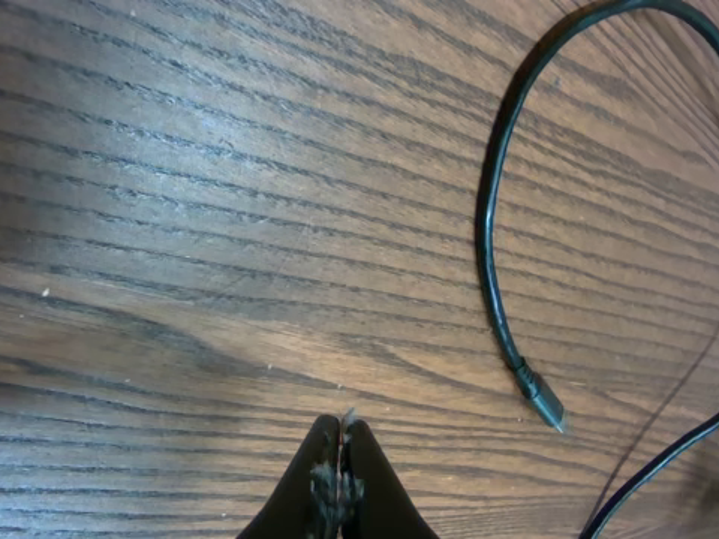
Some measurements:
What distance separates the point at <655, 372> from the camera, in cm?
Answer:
Close to 25 centimetres.
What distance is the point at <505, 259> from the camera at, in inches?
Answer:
7 inches or so.
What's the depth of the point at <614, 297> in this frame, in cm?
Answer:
It's roughly 21 centimetres from the lens.
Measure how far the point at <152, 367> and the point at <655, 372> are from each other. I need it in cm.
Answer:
About 24 centimetres apart.
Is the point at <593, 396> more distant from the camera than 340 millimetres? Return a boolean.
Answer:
False
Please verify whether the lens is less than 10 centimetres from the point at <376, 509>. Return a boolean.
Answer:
True
